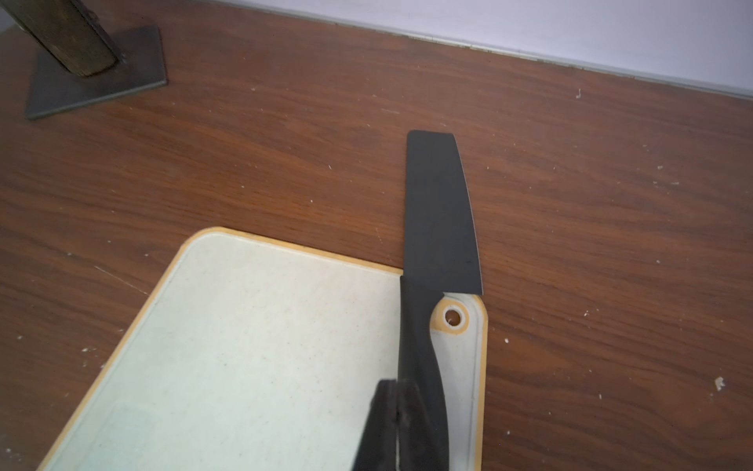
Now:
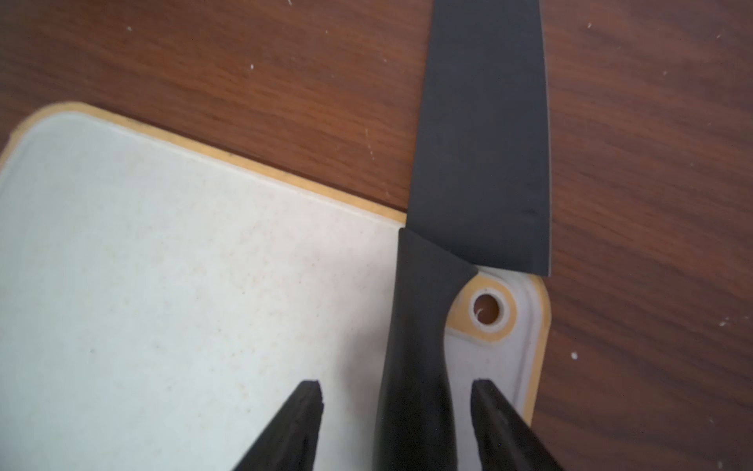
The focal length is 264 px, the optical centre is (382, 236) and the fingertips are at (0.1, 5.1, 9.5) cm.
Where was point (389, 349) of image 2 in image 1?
[401, 345]
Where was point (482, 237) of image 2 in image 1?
[444, 277]
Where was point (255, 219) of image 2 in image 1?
[318, 280]
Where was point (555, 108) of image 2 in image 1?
[476, 209]
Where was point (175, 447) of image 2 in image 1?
[277, 418]
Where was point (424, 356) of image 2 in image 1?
[421, 346]
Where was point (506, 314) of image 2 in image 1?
[463, 319]
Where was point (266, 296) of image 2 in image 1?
[327, 322]
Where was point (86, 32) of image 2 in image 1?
[219, 190]
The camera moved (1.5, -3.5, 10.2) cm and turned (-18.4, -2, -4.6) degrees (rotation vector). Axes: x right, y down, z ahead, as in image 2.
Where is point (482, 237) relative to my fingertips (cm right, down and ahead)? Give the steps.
In image 1: (444, 277)
Lens distortion: small, but non-square pixels can throw off triangulation
Estimated depth ≈ 12.2 cm
Right of the camera = (x - centre x) * depth / focal length = (482 - 382) * 12.2 / 264 = 4.6 cm
Down from the camera = (y - centre y) * depth / focal length = (237 - 236) * 12.2 / 264 = 0.0 cm
From the fingertips = (right, down, depth) - fingertips = (4.6, 0.0, 12.2) - (0.1, 5.1, 9.5) = (4.5, -5.1, 2.7) cm
Between the fingers? no
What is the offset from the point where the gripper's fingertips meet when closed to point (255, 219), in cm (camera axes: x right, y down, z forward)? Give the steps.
In image 1: (318, 280)
Lens distortion: small
Corrected for the turn = (318, 280) rotated by (18.4, 2, 4.6) degrees = (328, 190)
Parallax in x = 328 - 255 = 73 px
Pixels from centre = 328 - 382 = -54 px
Depth = (focal length * move right - pixels from centre * move ahead) / parallax = (264 * 1.5 - (-54) * 10.2) / 73 = (396 - (-550.8)) / 73 = 946.8 / 73 = 13.0 cm
Right of the camera = (x - centre x) * depth / focal length = (255 - 382) * 13.0 / 264 = -6.3 cm
Down from the camera = (y - centre y) * depth / focal length = (219 - 236) * 13.0 / 264 = -0.8 cm
From the fingertips = (right, down, depth) - fingertips = (-6.3, -0.8, 13.0) - (0.1, 5.1, 9.5) = (-6.4, -5.9, 3.5) cm
Between the fingers? no
